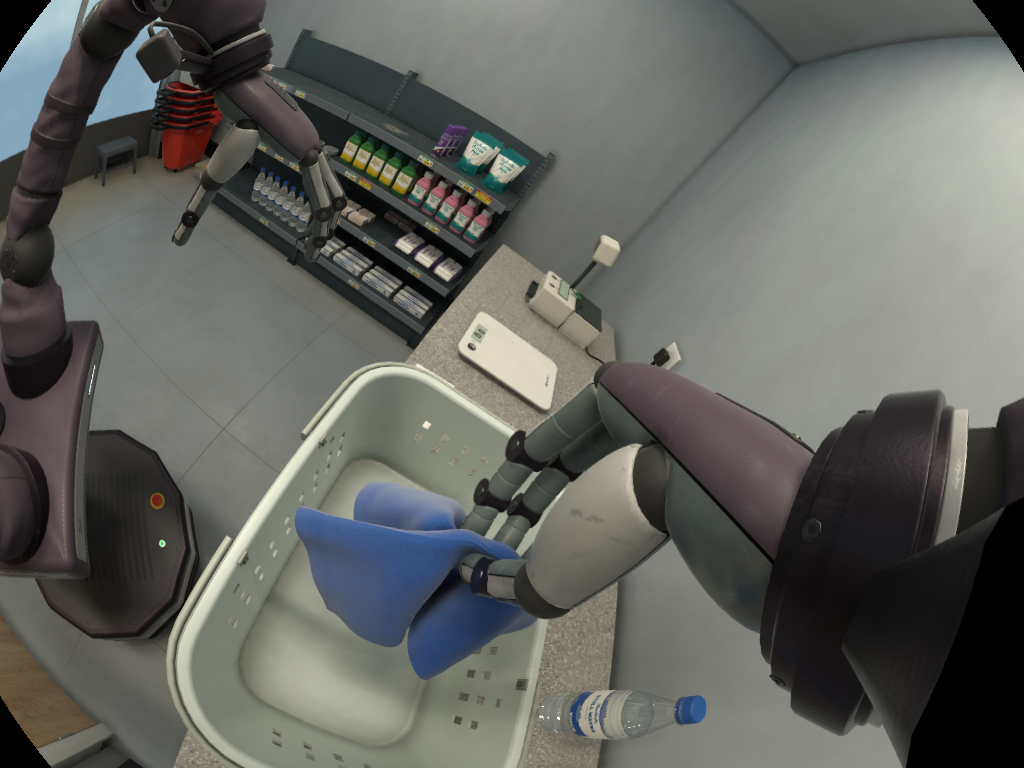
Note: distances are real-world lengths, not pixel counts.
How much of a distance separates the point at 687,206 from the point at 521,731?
5.676ft

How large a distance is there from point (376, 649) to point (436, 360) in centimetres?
47.0

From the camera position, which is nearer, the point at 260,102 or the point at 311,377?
the point at 260,102

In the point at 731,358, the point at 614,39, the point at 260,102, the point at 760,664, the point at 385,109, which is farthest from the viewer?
the point at 385,109

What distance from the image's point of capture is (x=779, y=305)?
582mm

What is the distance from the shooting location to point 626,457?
83 millimetres

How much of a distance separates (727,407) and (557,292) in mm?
897

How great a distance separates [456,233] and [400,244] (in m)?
0.313

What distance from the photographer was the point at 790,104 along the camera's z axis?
0.859 metres

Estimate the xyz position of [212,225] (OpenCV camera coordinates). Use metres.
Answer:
(-1.810, -0.958, 1.503)

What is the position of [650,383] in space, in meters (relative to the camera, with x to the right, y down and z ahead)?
(0.040, 0.000, 0.098)

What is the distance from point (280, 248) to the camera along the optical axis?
171.8cm

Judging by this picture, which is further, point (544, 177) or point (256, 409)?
point (544, 177)

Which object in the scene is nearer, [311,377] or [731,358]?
[731,358]

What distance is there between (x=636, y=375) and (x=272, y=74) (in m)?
2.375

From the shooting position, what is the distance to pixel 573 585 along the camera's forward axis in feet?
0.284

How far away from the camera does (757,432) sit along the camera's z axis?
0.063 m

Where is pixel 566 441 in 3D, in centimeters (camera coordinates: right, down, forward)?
(2.3, 2.4, 14.7)

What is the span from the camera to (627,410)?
3.87 inches

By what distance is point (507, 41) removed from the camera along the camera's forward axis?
4.066ft

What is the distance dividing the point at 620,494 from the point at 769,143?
61.79 inches

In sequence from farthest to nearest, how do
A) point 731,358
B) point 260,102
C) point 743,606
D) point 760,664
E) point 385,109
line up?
point 385,109 > point 731,358 > point 760,664 > point 260,102 > point 743,606

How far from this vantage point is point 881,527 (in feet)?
0.083
